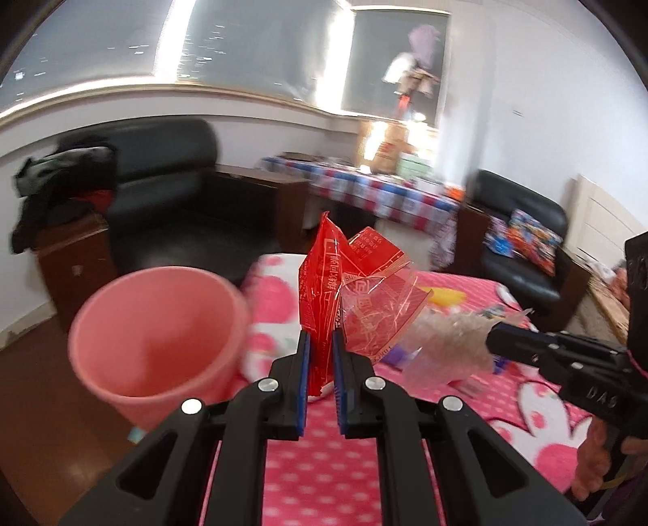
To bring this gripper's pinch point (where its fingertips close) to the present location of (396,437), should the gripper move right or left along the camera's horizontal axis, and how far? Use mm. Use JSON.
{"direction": "right", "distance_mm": 20}

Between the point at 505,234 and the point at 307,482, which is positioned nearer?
the point at 307,482

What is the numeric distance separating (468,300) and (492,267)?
2.723 feet

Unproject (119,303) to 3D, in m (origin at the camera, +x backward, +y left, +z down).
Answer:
(-0.263, 0.283, 0.040)

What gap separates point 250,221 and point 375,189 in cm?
74.6

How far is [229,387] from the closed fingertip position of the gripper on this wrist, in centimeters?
14.8

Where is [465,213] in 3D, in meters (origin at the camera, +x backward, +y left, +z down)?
(-1.043, -0.694, -0.300)

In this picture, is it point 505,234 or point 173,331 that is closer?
point 173,331

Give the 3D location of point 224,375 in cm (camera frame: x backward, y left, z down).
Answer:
(-21.1, 9.2, 9.6)

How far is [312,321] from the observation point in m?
0.119

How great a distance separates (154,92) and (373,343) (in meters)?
1.322

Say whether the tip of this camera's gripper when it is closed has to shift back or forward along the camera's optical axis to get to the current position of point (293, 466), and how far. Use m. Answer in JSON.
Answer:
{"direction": "forward", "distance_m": 0.026}

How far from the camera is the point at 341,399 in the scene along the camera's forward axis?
75 mm

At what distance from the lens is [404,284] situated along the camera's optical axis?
0.137 meters

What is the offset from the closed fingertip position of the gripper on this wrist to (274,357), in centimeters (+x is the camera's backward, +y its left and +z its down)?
(-12.2, 5.1, 5.4)

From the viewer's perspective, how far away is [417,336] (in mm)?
155

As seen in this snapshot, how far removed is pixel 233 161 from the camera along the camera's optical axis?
55.28 inches

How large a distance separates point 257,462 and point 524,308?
1429 mm

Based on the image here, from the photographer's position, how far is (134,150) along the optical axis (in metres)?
0.686

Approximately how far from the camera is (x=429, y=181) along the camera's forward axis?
130.8 centimetres

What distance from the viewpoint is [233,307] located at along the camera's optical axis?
28.1 cm

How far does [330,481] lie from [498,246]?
1.336 meters

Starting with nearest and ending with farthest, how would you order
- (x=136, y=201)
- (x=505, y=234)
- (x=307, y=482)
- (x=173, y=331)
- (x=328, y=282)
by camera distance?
1. (x=328, y=282)
2. (x=307, y=482)
3. (x=173, y=331)
4. (x=136, y=201)
5. (x=505, y=234)

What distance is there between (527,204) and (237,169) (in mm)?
1769

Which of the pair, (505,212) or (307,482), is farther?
(505,212)

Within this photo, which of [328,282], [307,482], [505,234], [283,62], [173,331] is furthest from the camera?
[283,62]

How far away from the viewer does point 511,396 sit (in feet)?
0.759
